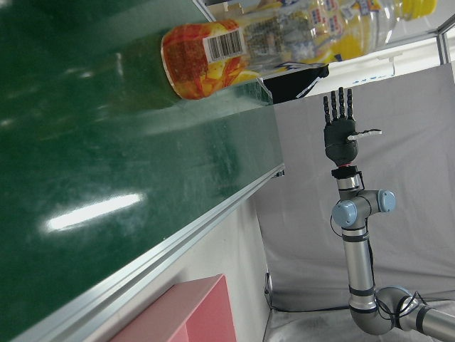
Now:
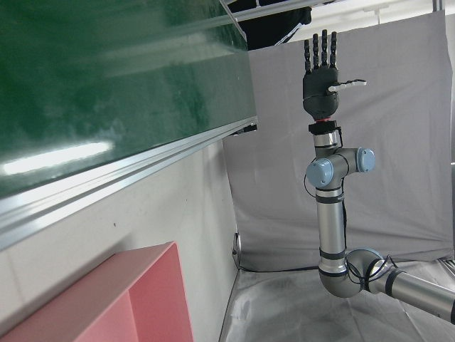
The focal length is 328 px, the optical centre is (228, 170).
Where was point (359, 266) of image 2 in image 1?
[389, 303]
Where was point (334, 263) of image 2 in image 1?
[364, 300]
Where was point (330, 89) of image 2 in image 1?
[349, 138]
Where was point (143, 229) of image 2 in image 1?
[193, 265]
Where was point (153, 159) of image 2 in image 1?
[225, 207]
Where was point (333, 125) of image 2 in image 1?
[354, 170]
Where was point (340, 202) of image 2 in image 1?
[365, 241]
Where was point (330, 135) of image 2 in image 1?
[352, 178]
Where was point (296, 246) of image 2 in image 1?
[326, 286]
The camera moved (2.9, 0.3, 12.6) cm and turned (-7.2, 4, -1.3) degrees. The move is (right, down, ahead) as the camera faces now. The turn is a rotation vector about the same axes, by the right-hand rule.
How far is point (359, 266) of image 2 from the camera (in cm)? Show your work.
Same point in image 1: (389, 303)
Lens distortion: small
With the camera's turn undone = (389, 303) rotated by (7.2, -4, 1.3) degrees = (353, 257)
Disparity in y = 257 - 266 = -9 px, too small to triangulate
Depth by eye: about 106.1 cm
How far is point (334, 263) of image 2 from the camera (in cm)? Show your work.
Same point in image 1: (364, 300)
Lens distortion: small
With the camera's turn undone = (364, 300) rotated by (7.2, -4, 1.3) degrees = (331, 254)
Disparity in y = 254 - 263 = -9 px, too small to triangulate
Depth by eye: about 100.6 cm
